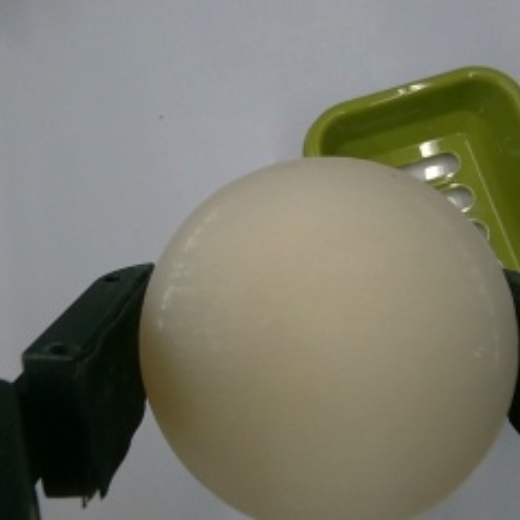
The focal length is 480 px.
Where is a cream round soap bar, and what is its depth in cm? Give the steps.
Pixel: (331, 348)
Edges: (140, 338), (516, 338)
Size in pixels = 516 - 140 = 376 px
Actual size ≈ 6.4 cm
Depth = focal length · actual size / size in pixels = 480 · 6.4 / 376 = 8.2 cm
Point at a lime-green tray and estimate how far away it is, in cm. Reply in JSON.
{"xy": [448, 127], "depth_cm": 21.2}
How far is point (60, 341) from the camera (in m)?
0.068
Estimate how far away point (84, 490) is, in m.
0.069
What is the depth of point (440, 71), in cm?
23.5
